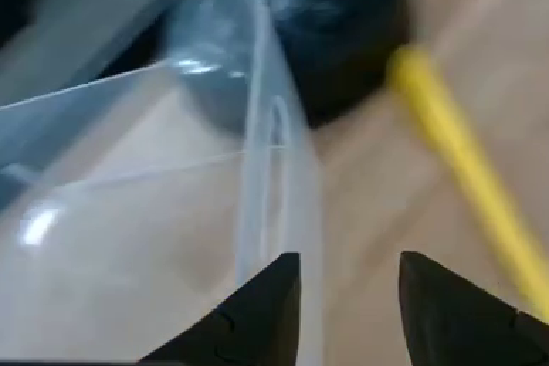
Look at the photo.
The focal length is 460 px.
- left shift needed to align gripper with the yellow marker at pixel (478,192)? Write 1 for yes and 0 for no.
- 0
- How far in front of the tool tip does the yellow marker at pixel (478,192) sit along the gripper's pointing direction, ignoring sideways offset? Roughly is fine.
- 54 millimeters
